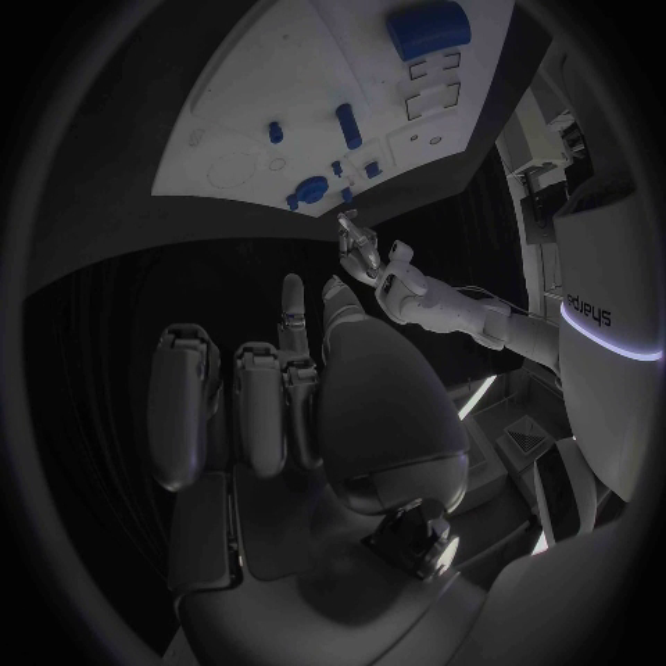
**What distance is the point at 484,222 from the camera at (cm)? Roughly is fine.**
about 100 cm

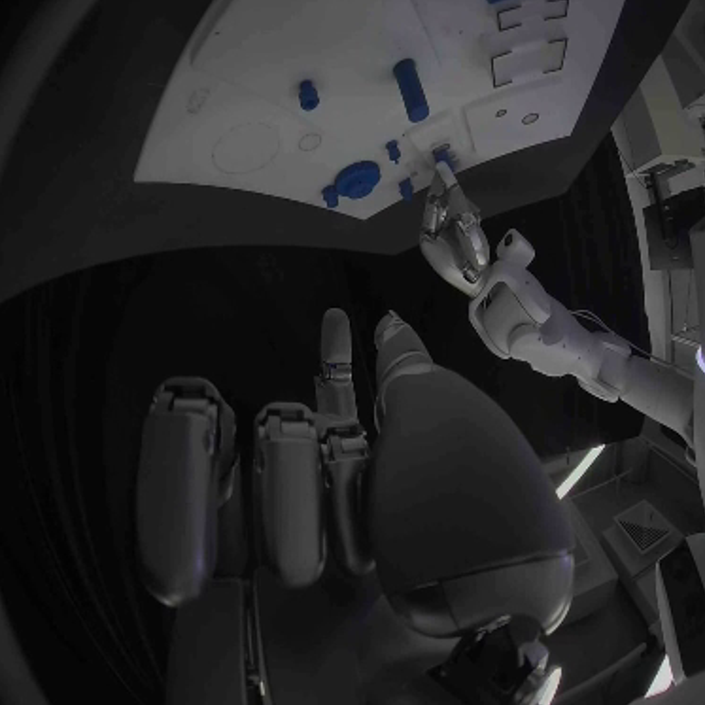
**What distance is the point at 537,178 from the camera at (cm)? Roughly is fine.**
about 42 cm

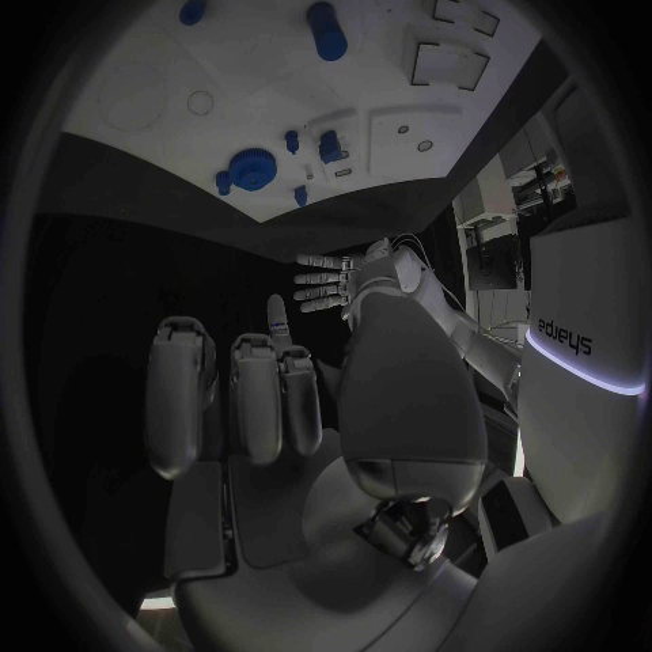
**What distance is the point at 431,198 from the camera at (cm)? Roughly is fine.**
about 36 cm

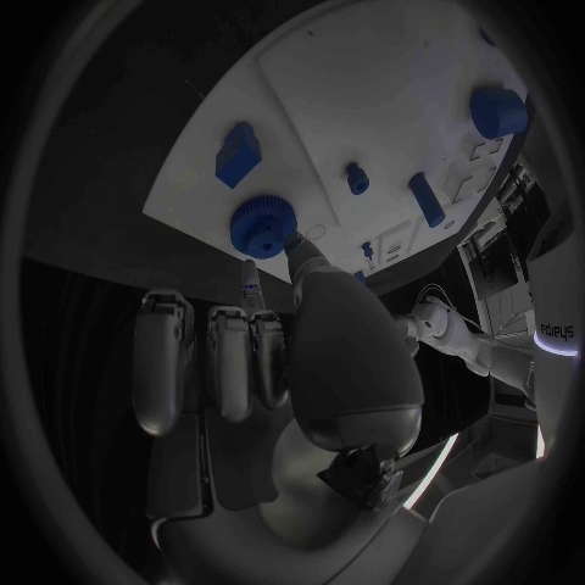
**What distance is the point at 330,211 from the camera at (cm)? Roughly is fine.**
about 15 cm

